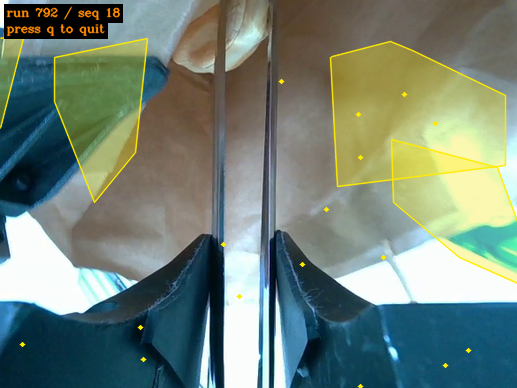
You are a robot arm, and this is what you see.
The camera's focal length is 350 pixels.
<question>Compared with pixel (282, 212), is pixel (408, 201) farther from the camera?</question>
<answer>no</answer>
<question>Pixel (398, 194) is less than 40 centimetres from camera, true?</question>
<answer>yes</answer>
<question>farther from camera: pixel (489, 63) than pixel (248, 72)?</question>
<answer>no</answer>
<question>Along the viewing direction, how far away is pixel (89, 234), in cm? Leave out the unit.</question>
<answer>20</answer>
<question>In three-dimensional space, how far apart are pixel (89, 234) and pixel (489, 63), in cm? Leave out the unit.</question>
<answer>22</answer>
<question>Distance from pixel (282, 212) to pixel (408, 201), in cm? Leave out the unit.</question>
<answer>7</answer>
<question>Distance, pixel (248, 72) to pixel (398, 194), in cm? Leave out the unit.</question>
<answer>11</answer>
